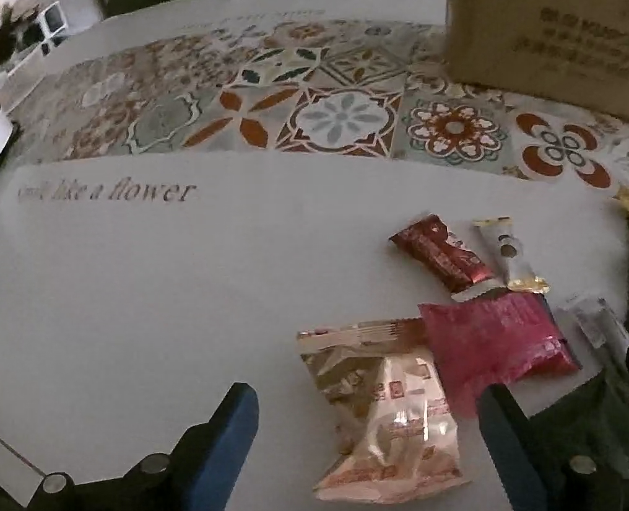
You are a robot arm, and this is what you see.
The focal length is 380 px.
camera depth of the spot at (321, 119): 29.5 centimetres.
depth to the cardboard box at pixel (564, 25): 21.9 centimetres.
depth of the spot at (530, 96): 29.1 centimetres.
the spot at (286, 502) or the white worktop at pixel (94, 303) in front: The spot at (286, 502).
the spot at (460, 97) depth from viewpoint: 29.5 centimetres.
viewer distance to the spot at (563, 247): 19.6 centimetres.
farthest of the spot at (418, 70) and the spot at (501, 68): The spot at (418, 70).
